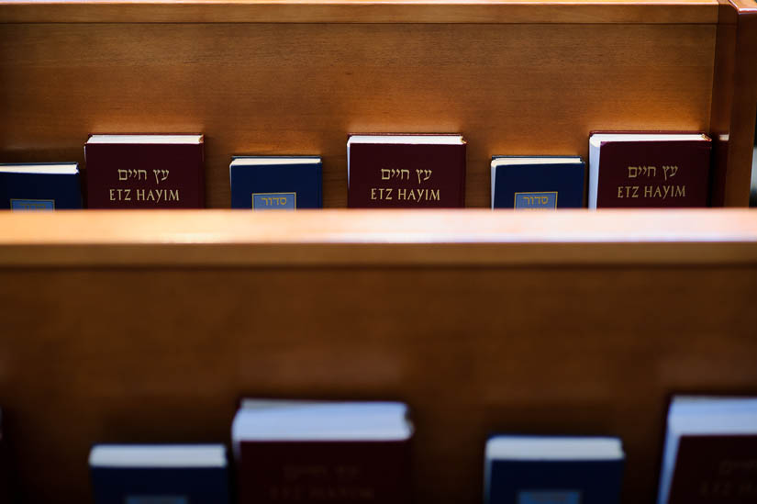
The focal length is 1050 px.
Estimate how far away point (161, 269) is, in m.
0.984
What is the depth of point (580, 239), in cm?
97.3
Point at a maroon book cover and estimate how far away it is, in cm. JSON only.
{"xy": [145, 172], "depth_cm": 151.0}
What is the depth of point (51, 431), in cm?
103.0
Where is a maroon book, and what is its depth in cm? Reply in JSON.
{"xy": [649, 170], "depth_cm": 150.2}
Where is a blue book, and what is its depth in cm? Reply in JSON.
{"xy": [538, 182], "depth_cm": 152.4}
